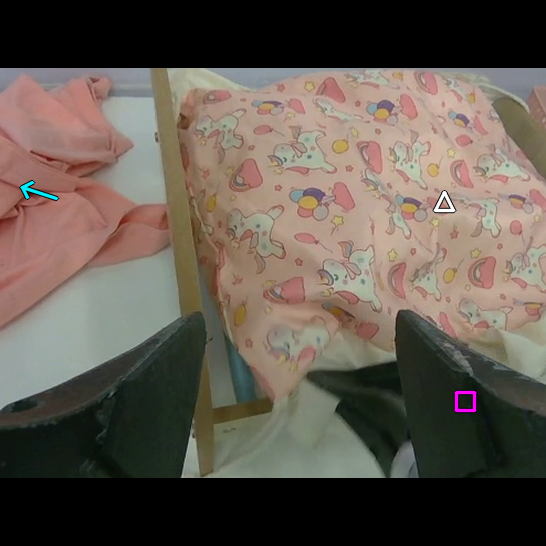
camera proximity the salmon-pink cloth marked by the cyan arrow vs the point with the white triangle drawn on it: the point with the white triangle drawn on it
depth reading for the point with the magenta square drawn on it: 8.1 cm
